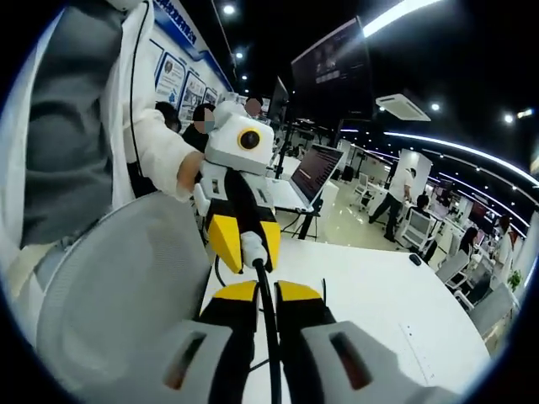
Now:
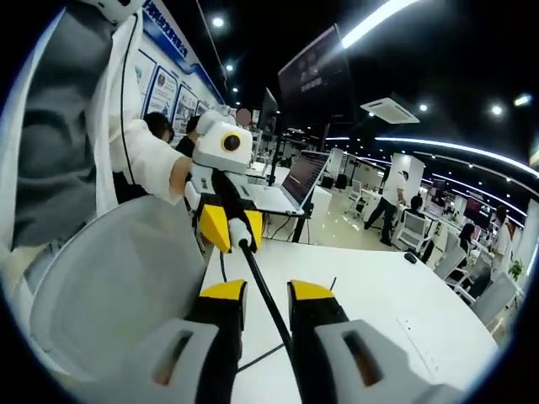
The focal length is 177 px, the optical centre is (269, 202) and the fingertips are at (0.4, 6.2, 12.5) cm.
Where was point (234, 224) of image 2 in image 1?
[248, 239]
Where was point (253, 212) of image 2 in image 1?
[271, 224]
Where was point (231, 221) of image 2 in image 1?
[244, 236]
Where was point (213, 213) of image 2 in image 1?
[223, 225]
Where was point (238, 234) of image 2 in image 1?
[253, 252]
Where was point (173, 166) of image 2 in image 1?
[183, 161]
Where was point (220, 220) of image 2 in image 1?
[231, 233]
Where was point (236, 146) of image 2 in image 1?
[255, 143]
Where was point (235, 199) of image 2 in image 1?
[250, 207]
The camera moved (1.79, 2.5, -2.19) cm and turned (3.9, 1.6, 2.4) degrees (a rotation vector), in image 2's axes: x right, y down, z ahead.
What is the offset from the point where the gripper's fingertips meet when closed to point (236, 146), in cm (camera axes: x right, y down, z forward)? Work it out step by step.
In image 1: (255, 143)
Lens distortion: too large to triangulate
Depth ≈ 22.6 cm
Right of the camera ≈ -4.4 cm
Down from the camera ≈ -7.6 cm
From the fingertips = (right, down, depth) − fingertips = (-4.4, -7.6, 22.6) − (0.4, 6.2, 12.5) = (-4.8, -13.8, 10.1) cm
Would the fingertips close on that exact spot? no
